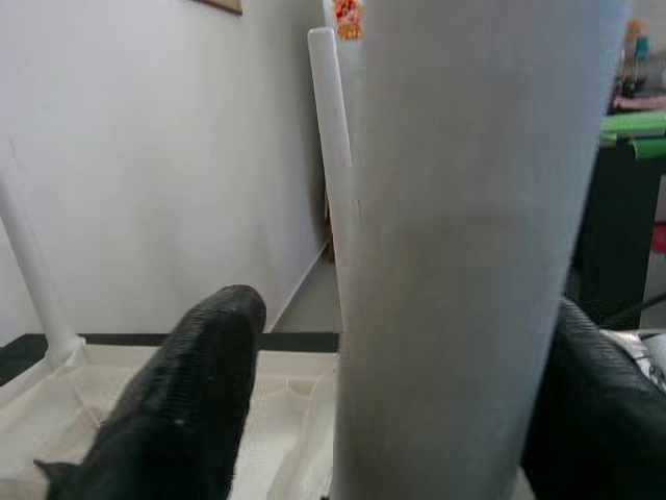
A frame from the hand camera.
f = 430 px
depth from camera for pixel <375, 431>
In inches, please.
2.7
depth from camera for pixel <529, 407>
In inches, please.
2.6
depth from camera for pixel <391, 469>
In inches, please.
2.7
